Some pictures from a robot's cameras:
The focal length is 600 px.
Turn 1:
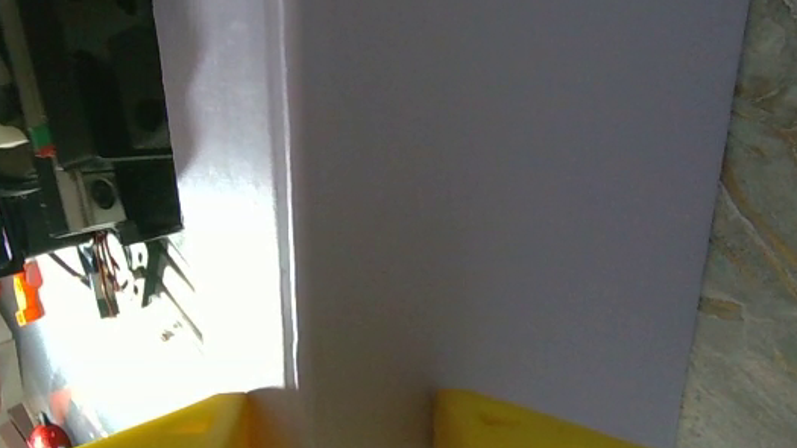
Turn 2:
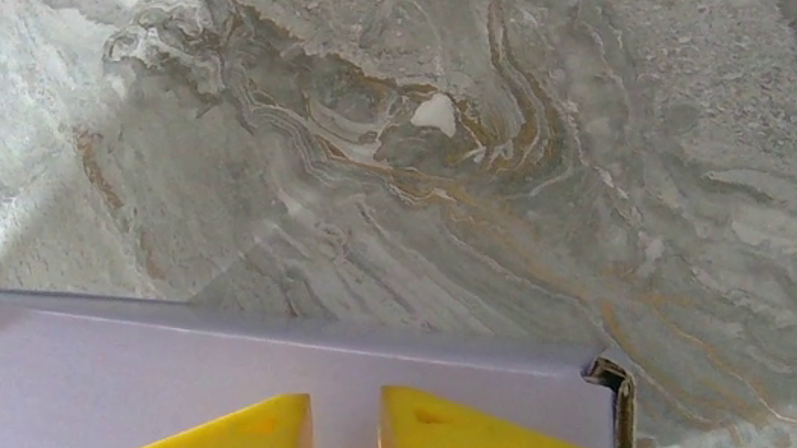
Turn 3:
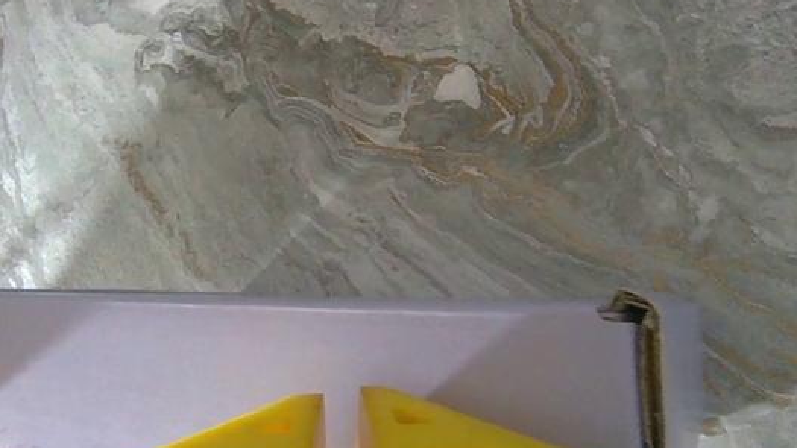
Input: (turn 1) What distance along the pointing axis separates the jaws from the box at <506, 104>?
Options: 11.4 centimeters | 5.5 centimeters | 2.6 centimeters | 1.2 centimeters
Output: 2.6 centimeters
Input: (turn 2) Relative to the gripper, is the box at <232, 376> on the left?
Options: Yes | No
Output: Yes
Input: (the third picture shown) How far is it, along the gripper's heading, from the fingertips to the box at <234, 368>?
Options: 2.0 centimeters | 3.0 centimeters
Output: 2.0 centimeters
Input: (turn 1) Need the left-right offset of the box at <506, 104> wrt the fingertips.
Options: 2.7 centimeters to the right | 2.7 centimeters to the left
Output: 2.7 centimeters to the right
